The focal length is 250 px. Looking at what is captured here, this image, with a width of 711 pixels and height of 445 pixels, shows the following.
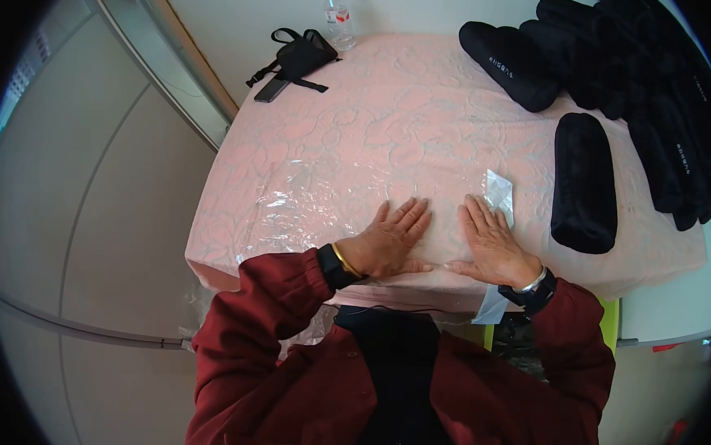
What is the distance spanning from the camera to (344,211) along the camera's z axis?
1.429 feet

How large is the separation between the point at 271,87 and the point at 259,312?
62.4 centimetres

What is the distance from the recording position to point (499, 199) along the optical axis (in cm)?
39.0

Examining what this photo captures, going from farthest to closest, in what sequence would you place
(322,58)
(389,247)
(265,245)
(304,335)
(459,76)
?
(304,335) → (322,58) → (459,76) → (265,245) → (389,247)

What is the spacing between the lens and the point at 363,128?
50.6cm

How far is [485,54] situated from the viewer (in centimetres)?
45.1

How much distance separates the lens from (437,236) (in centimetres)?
39.0

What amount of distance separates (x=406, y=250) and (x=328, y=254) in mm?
117

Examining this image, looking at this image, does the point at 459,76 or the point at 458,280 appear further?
the point at 459,76

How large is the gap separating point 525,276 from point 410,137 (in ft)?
1.118

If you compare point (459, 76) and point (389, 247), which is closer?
point (389, 247)

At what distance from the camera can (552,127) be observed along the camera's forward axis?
0.417m

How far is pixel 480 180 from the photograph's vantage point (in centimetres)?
41.3

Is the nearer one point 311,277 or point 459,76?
point 311,277

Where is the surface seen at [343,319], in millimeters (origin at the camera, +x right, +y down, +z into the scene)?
(-29, 219, 535)

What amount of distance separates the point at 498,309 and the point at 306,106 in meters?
0.607

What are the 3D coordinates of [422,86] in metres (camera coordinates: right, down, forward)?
(0.160, -0.333, 0.529)

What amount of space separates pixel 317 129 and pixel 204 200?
12.28 inches

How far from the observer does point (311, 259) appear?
309 millimetres

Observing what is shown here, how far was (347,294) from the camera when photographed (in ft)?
1.807

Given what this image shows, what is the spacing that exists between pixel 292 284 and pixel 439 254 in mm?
231

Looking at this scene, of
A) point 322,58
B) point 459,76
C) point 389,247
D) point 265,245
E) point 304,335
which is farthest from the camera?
point 304,335

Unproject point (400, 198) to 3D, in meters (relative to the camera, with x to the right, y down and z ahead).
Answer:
(0.078, -0.041, 0.428)
